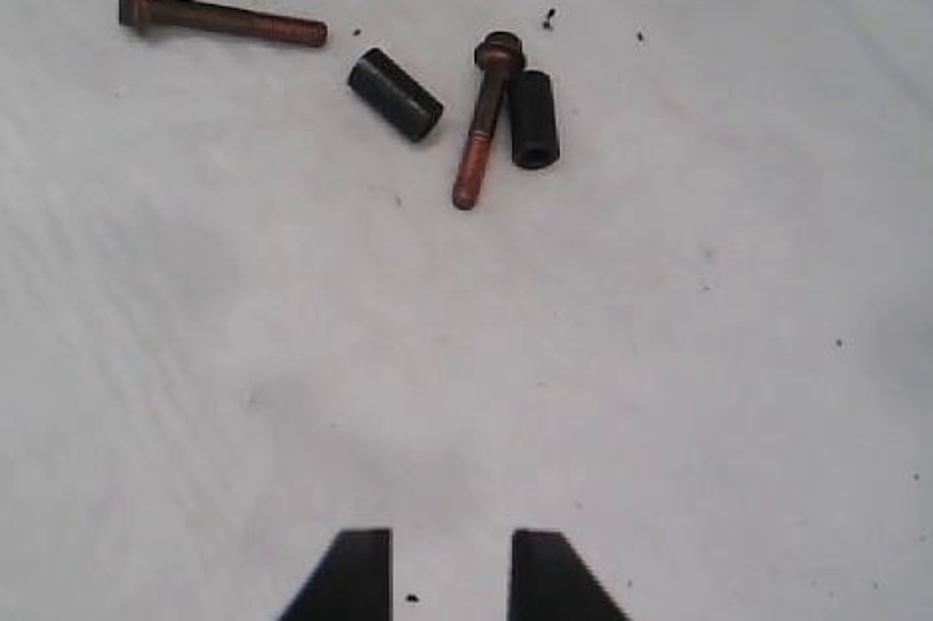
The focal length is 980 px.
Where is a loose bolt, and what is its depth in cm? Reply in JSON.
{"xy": [221, 18], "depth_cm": 36.6}
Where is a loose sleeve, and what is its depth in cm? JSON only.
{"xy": [396, 94], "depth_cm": 36.4}
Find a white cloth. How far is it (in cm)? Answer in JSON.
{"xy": [106, 405], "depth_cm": 31.0}
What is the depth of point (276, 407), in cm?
32.3
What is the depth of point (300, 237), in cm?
35.1
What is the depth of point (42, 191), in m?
0.335
